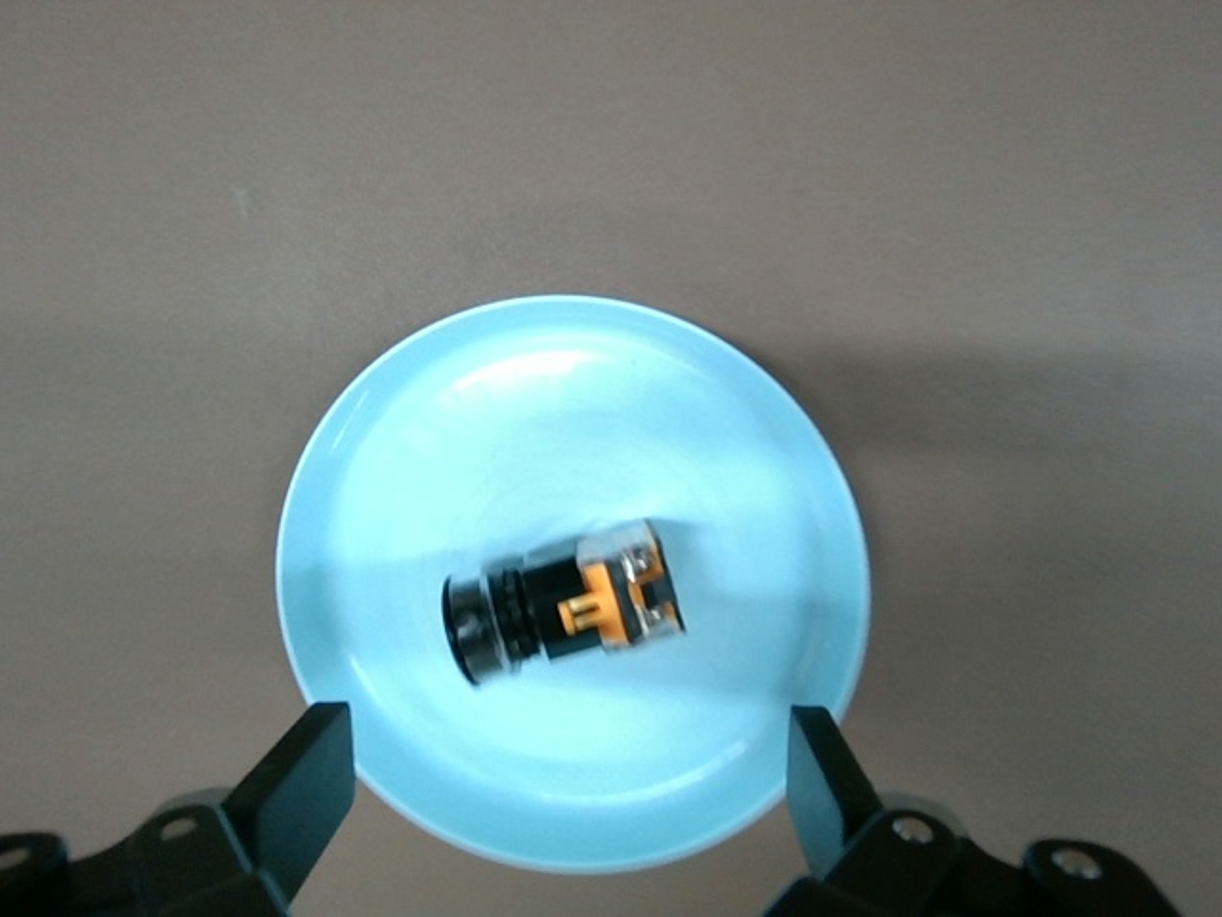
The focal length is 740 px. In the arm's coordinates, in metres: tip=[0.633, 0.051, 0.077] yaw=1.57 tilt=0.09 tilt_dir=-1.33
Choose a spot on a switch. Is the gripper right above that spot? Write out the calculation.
Switch: at (568, 608)
Spot straight below the gripper: (607, 624)
Gap right in the image ≈ -0.007 m
Gap up in the image ≈ 0.017 m
Image right, in the arm's axes = (cos(yaw), sin(yaw)) = (cos(1.57), sin(1.57)) = (0.001, 1.000)
Image up, in the arm's axes = (-sin(yaw), cos(yaw)) = (-1.000, 0.001)
Move = gap right · image right + gap up · image up = -0.007 · (0.001, 1.000) + 0.017 · (-1.000, 0.001) = (-0.017, -0.007) m
Goal = tip + move = (0.633, 0.051) + (-0.017, -0.007) = (0.616, 0.044) m
Length of the move = √((-0.017)² + (-0.007)²) = 0.018 m
Lined up (within 0.02 m)? 0.018 < 0.02, so yes
